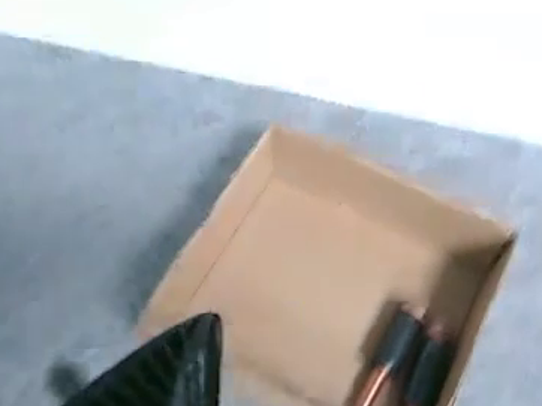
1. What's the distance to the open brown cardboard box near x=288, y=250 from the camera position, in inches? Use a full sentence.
The open brown cardboard box near x=288, y=250 is at a depth of 16 in.
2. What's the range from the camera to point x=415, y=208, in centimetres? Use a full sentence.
From the viewpoint of this photo, point x=415, y=208 is 40 cm away.
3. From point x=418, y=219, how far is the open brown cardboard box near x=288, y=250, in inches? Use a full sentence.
The direct distance between point x=418, y=219 and the open brown cardboard box near x=288, y=250 works out to 3 in.
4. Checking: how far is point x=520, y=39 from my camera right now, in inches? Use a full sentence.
Point x=520, y=39 is at a depth of 16 in.
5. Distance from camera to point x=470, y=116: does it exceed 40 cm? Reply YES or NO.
YES
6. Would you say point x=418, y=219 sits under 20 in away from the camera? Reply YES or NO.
YES
